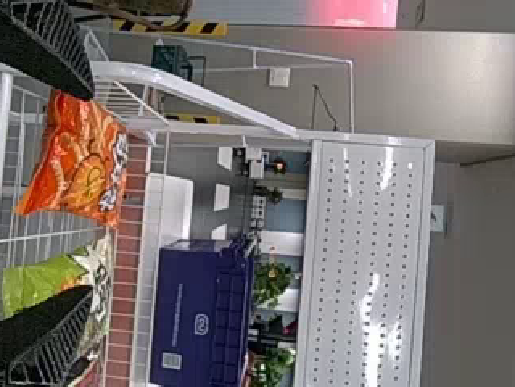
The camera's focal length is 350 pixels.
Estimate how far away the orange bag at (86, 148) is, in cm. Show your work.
Real size ≈ 13.4 cm
Opposite edges: (68, 210), (99, 107)
Size in the image = sqrt((99 - 68)^2 + (210 - 107)^2) = 108 px
Depth = focal length * real size / size in the image = 350 * 13.4 / 108 = 43.4 cm
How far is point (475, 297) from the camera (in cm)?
248.4
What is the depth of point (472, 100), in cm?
208.2
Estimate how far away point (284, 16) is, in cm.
230.2
